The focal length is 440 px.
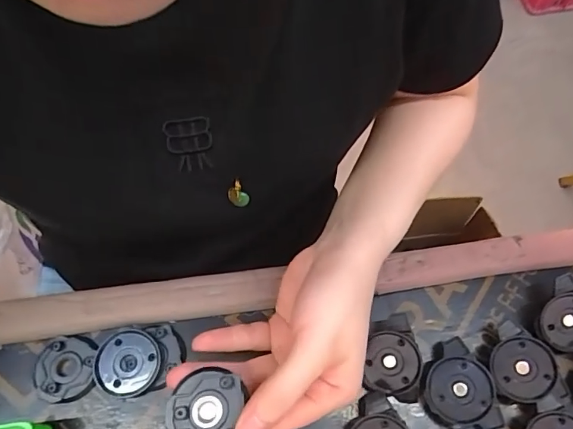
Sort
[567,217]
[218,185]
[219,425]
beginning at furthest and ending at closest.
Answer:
[567,217], [218,185], [219,425]

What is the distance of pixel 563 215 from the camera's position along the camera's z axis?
50.35 inches

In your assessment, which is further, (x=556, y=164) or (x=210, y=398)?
(x=556, y=164)

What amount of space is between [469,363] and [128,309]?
0.772 feet

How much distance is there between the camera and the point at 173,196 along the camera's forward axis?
291 mm

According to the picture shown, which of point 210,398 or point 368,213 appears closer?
point 210,398

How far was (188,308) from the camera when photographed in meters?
0.316

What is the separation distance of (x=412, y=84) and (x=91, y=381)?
0.298 m

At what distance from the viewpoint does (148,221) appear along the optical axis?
0.297 metres

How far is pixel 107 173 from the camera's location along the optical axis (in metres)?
0.268

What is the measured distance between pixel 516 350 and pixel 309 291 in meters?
0.166

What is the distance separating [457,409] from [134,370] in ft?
0.711

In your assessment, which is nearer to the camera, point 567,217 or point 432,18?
point 432,18

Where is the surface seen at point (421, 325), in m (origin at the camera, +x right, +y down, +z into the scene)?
(0.100, 0.082, 0.324)

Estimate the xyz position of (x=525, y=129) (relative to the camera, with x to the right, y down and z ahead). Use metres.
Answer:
(0.804, -0.286, 1.458)

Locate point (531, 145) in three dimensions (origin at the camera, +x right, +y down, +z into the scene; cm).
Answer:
(81.1, -22.8, 143.3)

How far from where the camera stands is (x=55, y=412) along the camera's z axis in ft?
0.965

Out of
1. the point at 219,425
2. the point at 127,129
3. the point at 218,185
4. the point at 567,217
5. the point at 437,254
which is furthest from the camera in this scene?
the point at 567,217

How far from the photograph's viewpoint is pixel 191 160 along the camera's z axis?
280mm

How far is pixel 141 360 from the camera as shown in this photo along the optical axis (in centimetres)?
30.4

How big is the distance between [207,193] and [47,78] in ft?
0.355

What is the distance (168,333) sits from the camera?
12.32 inches

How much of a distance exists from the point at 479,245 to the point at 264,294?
17.3 cm
